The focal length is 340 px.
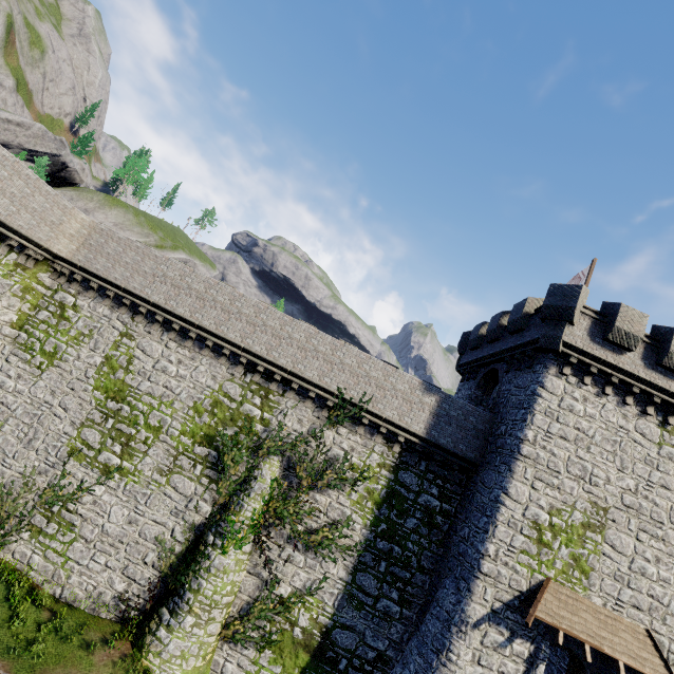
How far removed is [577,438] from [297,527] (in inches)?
520

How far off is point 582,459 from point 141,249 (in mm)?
23771

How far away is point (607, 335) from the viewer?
15.1m

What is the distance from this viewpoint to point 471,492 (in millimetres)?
16264

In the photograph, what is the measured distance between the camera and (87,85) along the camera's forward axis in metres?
75.6

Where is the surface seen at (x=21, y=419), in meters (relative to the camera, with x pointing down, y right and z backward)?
(4.08, -15.51, -16.62)

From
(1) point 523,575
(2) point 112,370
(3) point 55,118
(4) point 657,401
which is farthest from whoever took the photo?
(3) point 55,118

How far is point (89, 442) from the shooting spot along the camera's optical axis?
652 inches

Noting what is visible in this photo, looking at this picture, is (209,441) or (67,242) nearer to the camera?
(209,441)

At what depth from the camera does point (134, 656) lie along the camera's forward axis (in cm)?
1340

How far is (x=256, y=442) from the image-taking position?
17.0 m

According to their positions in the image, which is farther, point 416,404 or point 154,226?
point 154,226

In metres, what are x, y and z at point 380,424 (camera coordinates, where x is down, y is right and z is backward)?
(4.40, 2.21, -17.03)

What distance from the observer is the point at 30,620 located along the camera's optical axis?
13.2 m

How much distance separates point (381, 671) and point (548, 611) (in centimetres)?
792

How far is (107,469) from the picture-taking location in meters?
16.3

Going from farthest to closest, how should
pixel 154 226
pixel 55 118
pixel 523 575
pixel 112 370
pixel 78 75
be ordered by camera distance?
1. pixel 78 75
2. pixel 55 118
3. pixel 154 226
4. pixel 112 370
5. pixel 523 575

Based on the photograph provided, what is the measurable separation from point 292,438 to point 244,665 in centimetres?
974

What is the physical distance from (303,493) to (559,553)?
11.1 metres

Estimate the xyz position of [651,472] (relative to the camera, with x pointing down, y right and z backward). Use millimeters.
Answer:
(5891, 13624, -14656)

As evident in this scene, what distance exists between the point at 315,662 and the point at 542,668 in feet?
30.3

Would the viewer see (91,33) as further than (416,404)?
Yes

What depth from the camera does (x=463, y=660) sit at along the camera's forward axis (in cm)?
1270
